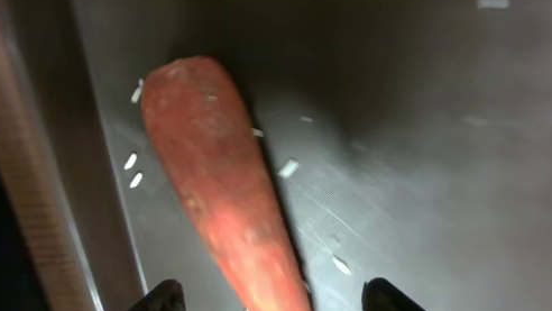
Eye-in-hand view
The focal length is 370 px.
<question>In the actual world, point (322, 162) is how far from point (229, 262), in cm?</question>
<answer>4.4 centimeters</answer>
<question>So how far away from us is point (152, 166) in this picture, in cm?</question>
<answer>12.4 centimeters</answer>
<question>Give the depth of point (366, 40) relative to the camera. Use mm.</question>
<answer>109 millimeters</answer>
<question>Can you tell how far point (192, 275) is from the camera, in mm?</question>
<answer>139 millimeters</answer>
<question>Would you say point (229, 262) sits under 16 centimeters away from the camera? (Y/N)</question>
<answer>Y</answer>
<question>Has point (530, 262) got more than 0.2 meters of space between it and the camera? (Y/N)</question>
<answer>N</answer>
